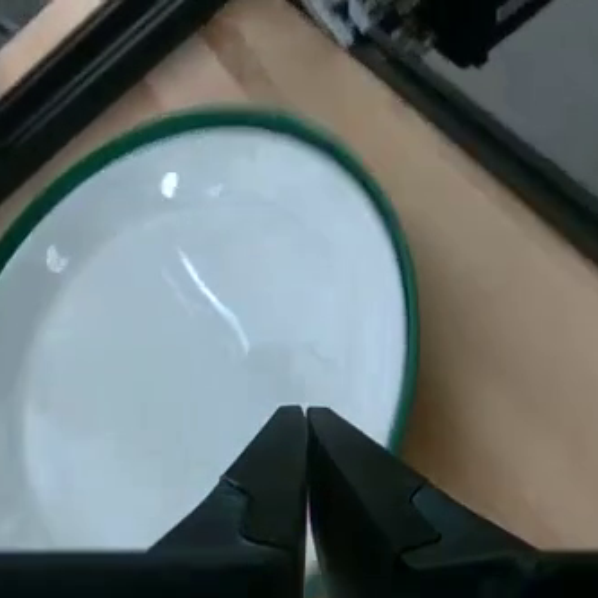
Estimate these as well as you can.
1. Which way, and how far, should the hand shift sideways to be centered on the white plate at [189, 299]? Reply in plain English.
4.0 centimetres left, approximately.
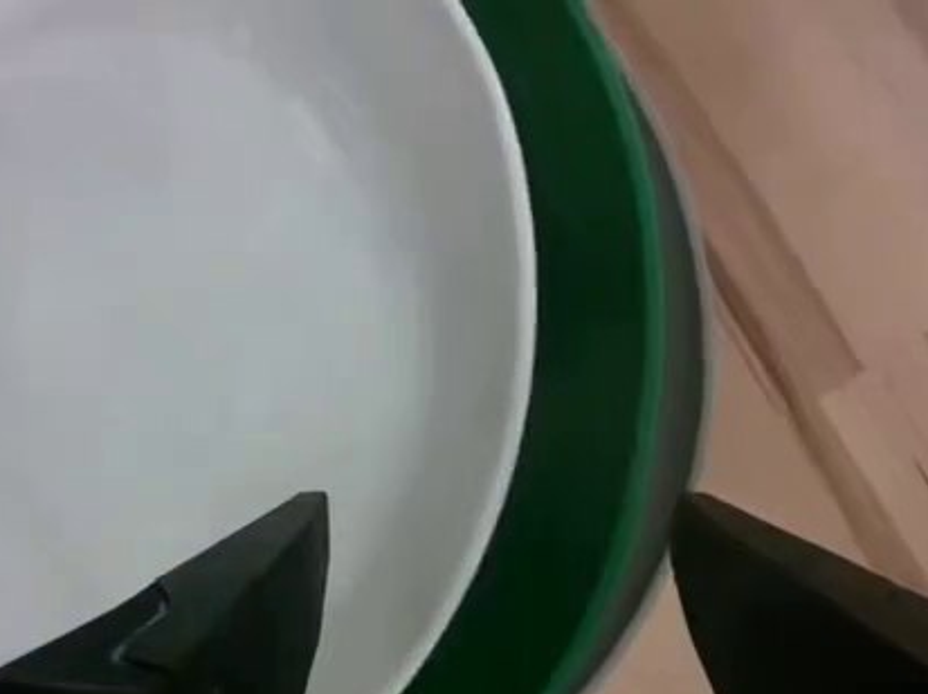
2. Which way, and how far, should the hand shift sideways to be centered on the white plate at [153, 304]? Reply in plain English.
9.1 centimetres left, approximately.
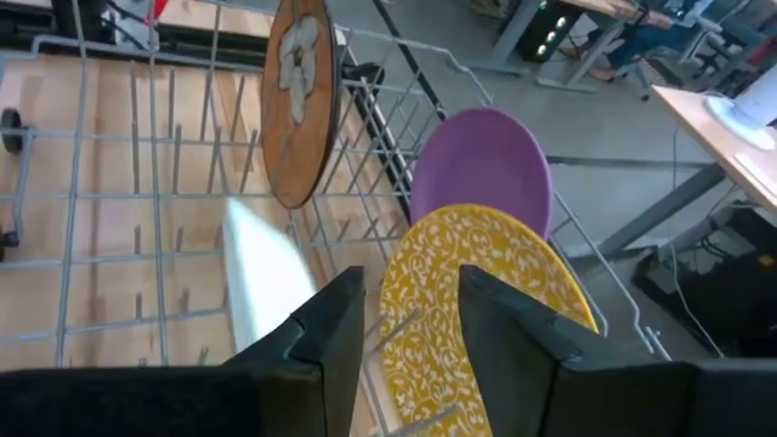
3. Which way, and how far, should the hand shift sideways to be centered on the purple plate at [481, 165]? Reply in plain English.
8.6 centimetres right, approximately.
